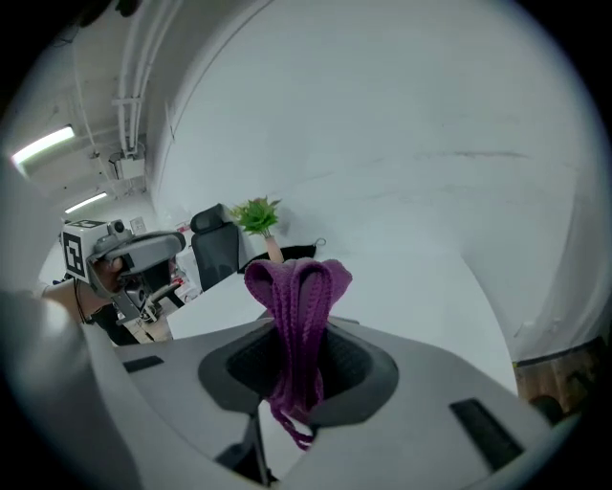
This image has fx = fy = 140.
> What's the length of the vector from the spot at [342, 248] to the spot at [388, 153], in mm? Answer in JSON.
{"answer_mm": 376}
> In terms of depth, which comes first from the camera: the spot at [418, 326] or the spot at [245, 241]? Answer in JSON.
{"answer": "spot at [418, 326]"}
> What's the distance to the purple knitted cloth from the camera position, in mm? Answer in JSON.
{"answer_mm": 78}
